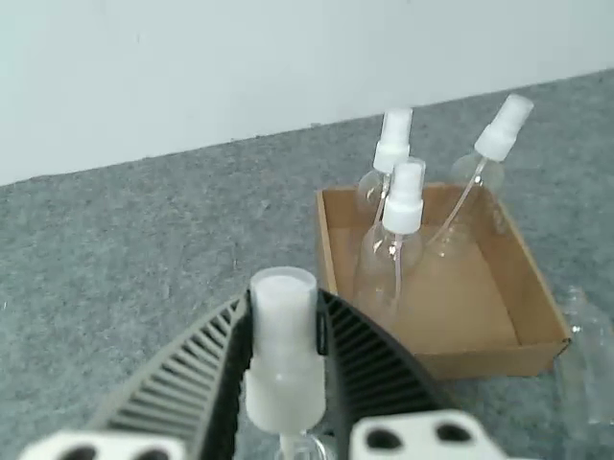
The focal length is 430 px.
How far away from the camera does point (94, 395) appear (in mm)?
286

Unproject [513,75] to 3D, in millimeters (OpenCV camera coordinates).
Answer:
(245, -188, 511)

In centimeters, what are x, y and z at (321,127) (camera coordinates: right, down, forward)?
(1.7, -11.4, 46.3)

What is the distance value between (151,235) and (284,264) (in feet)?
0.387

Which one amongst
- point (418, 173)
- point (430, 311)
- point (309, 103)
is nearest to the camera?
point (418, 173)

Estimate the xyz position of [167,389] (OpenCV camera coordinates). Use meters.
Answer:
(-0.028, 0.031, 0.087)

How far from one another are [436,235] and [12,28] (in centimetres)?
37.3

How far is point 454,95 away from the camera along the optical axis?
503 mm

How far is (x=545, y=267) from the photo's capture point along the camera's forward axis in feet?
1.132

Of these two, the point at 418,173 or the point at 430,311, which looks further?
the point at 430,311

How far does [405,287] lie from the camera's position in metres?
0.336

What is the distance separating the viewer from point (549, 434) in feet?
0.883

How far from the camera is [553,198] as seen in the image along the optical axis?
15.61 inches

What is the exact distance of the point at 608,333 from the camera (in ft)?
1.002

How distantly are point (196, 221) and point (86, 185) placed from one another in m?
0.120

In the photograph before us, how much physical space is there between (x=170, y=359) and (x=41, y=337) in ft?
0.892

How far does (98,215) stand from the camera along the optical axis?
38.2 centimetres

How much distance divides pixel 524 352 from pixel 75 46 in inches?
15.82

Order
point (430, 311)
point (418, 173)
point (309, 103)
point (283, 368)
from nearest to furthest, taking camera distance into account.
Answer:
1. point (283, 368)
2. point (418, 173)
3. point (430, 311)
4. point (309, 103)

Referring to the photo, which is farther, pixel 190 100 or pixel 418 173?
pixel 190 100

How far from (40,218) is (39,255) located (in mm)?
43

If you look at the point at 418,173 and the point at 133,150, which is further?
the point at 133,150

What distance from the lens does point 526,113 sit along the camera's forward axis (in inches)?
10.89
